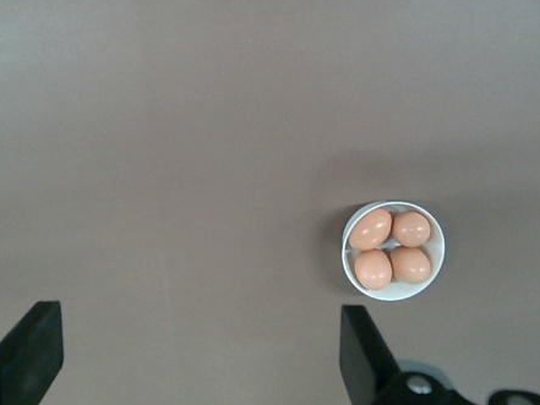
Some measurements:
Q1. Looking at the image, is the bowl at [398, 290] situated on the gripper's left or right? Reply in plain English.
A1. For the bowl at [398, 290], it's right.

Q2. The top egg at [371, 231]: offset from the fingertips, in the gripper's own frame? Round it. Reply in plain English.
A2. Shift 17 cm to the right, 8 cm down and 36 cm forward.

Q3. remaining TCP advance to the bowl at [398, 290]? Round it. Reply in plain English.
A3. Approximately 37 cm.

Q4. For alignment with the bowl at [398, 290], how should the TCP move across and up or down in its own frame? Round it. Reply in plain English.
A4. In the gripper's frame, pointing the fingers straight at the bowl at [398, 290] calls for a shift of 20 cm to the right and 16 cm down.

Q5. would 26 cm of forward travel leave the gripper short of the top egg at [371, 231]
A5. Yep

